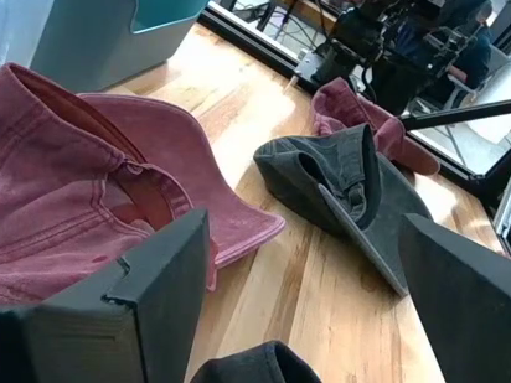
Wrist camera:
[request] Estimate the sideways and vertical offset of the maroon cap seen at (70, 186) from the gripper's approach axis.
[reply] 6.0 in to the left, then 2.0 in down
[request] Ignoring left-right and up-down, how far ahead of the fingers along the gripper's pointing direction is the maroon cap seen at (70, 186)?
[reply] 5.9 in
